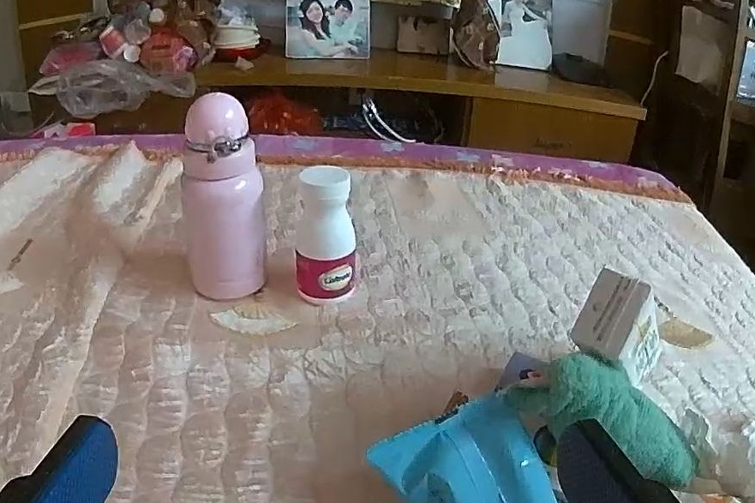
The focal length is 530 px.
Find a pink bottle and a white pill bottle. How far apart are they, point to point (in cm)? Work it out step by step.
Pink bottle: pixel (221, 210), depth ≈ 38.4 cm
White pill bottle: pixel (326, 240), depth ≈ 39.9 cm
Gap across the image ≈ 8.0 cm
Depth gap = 39.9 − 38.4 = 1.5 cm
Total distance = √(gap across the image² + depth gap²) = √(8.0² + 1.5²) = 8.1 cm
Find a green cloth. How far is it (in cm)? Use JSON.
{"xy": [620, 416], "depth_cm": 24.4}
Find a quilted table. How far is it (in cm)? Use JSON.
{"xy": [2, 338], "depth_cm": 37.6}
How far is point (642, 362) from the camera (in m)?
0.289
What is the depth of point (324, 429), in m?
0.324
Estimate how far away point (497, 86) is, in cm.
132.0
